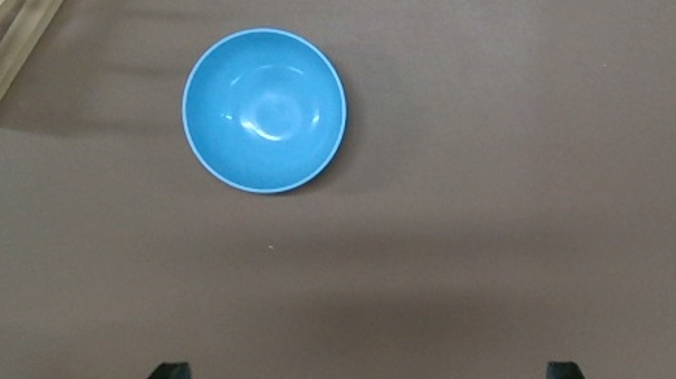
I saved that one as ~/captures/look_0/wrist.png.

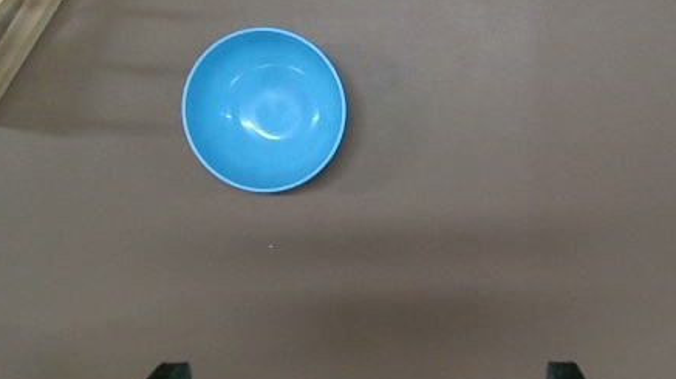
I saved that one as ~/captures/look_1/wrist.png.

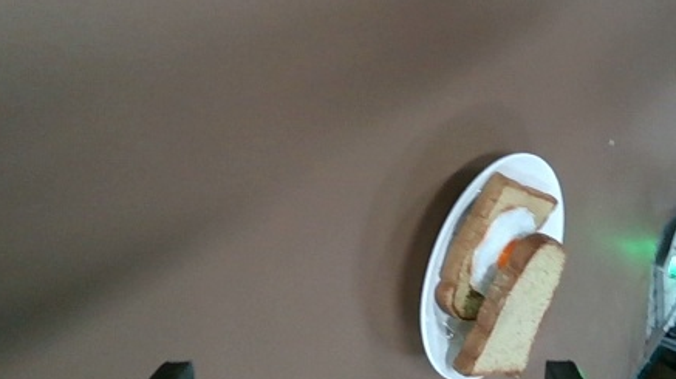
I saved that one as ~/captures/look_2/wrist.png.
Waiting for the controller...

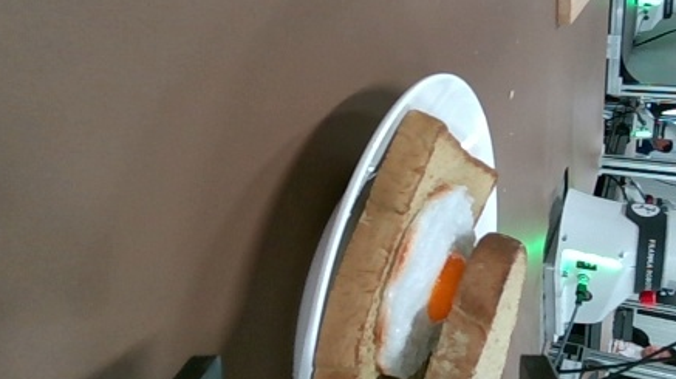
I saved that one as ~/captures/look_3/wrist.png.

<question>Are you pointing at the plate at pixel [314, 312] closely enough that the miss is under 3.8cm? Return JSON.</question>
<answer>{"answer": true}</answer>
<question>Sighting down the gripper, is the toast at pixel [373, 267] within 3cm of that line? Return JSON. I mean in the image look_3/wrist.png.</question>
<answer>{"answer": true}</answer>
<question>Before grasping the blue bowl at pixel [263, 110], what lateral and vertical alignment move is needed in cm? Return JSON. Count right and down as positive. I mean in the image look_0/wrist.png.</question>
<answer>{"right_cm": -11.9, "down_cm": -6.4}</answer>
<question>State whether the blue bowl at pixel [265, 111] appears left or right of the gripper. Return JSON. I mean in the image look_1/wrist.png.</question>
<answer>{"answer": "left"}</answer>
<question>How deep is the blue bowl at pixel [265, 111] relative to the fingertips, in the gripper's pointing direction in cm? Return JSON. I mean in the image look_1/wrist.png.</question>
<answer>{"answer_cm": 37.4}</answer>
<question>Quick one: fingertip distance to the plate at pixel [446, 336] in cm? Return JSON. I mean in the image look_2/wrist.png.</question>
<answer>{"answer_cm": 40.2}</answer>
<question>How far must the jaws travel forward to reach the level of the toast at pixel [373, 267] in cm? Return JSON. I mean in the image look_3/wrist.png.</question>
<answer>{"answer_cm": 6.7}</answer>
